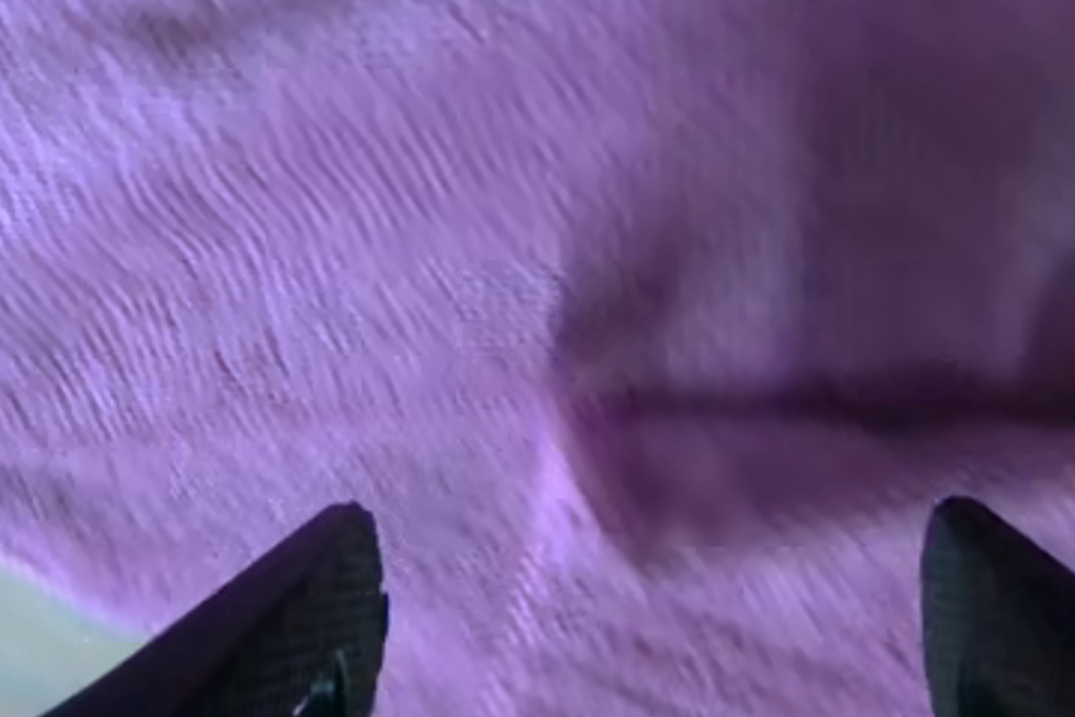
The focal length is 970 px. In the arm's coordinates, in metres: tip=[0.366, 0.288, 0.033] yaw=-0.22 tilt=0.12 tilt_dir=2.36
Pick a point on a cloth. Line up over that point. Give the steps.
Cloth: at (637, 135)
Spot straight below the gripper: (671, 357)
Error right in the image ≈ -0.004 m
Error up in the image ≈ 0.033 m
Image right, in the arm's axes = (cos(yaw), sin(yaw)) = (cos(-0.22), sin(-0.22)) = (0.976, -0.218)
Image up, in the arm's axes = (-sin(yaw), cos(yaw)) = (0.218, 0.976)
Move = error right × image right + error up × image up = -0.004 × (0.976, -0.218) + 0.033 × (0.218, 0.976) = (0.003, 0.033) m
Goal = tip + move = (0.366, 0.288) + (0.003, 0.033) = (0.369, 0.321) m
Distance to move = √(0.003² + 0.033²) = 0.033 m
Lined up before the move (within 0.02 m)? 0.033 ≥ 0.02, so no
